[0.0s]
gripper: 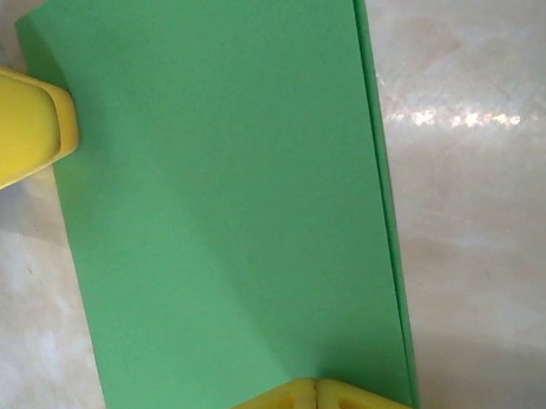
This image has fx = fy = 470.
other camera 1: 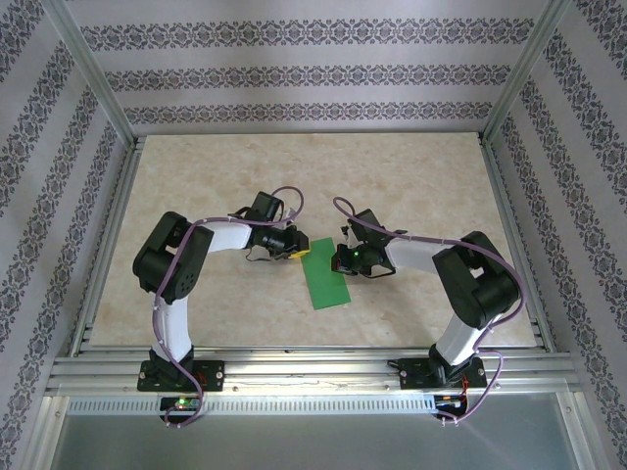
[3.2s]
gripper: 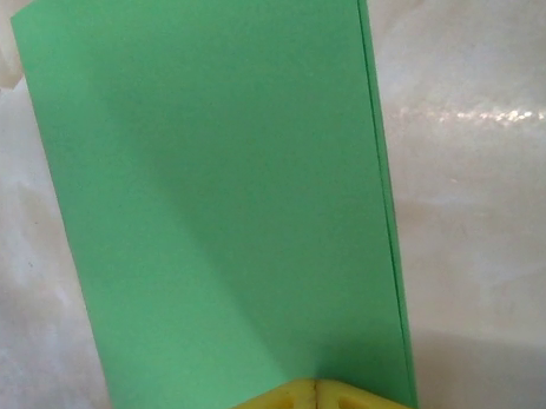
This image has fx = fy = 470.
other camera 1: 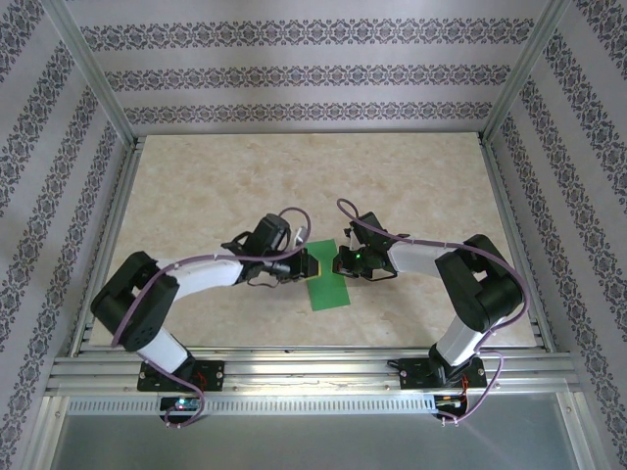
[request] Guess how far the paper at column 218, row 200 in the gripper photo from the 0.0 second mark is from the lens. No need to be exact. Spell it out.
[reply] ten centimetres
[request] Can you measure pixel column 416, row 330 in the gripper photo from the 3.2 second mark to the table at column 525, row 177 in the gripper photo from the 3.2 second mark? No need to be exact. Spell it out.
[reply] three centimetres
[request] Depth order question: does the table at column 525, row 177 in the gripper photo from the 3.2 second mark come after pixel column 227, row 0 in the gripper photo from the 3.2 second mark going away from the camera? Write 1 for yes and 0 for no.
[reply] 0
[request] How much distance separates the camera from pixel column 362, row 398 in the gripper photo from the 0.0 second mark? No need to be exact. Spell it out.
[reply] eight centimetres
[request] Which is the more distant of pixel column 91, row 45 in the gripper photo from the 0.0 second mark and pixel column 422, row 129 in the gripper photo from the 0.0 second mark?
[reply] pixel column 91, row 45 in the gripper photo from the 0.0 second mark
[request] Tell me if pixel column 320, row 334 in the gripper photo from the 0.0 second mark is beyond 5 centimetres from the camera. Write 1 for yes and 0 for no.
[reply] 1
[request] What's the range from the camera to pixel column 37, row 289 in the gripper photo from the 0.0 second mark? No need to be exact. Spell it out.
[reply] sixteen centimetres
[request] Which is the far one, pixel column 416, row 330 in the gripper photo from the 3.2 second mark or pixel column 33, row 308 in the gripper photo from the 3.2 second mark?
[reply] pixel column 33, row 308 in the gripper photo from the 3.2 second mark
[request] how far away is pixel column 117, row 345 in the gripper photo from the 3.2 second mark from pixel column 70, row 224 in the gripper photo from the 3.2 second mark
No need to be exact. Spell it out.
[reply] four centimetres
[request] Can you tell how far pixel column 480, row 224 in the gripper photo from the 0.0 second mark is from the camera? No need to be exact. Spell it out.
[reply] seven centimetres
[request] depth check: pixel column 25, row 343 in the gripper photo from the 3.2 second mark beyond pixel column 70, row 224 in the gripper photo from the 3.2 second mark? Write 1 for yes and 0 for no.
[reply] 1
